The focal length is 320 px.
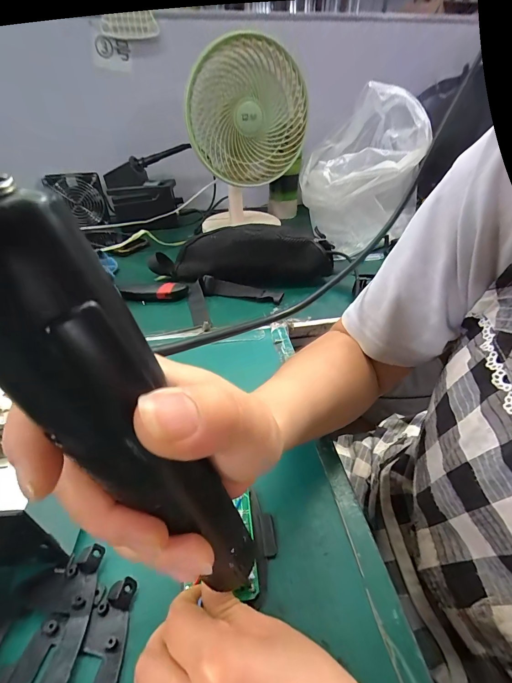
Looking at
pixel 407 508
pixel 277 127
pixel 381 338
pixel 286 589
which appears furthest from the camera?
pixel 277 127

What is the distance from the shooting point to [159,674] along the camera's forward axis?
153 millimetres

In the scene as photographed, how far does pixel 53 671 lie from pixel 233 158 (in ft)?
2.30

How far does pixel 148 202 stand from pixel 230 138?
11.06 inches

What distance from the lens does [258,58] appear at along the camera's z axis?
0.54 metres

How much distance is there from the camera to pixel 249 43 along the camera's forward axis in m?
0.52

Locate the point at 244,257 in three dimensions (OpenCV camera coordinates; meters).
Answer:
(-0.019, -0.143, 0.536)

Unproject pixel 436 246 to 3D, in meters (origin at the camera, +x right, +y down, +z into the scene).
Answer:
(0.138, -0.073, 0.243)

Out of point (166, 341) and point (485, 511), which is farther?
point (166, 341)

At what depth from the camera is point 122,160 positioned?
1.22 meters

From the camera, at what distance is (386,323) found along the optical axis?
0.28m

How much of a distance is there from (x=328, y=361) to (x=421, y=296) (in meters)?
0.09

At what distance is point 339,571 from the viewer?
0.738ft

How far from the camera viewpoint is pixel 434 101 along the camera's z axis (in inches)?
28.98

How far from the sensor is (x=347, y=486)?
0.883 ft

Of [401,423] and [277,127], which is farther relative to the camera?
[277,127]

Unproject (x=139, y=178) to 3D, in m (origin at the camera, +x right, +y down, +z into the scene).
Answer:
(-0.276, -0.387, 0.752)

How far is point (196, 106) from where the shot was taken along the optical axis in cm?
54.1

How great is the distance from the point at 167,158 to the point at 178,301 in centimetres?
42.8

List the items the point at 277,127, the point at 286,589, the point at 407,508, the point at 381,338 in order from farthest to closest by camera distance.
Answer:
the point at 277,127
the point at 407,508
the point at 381,338
the point at 286,589

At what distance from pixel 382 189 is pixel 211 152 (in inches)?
15.46

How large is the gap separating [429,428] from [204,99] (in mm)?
595
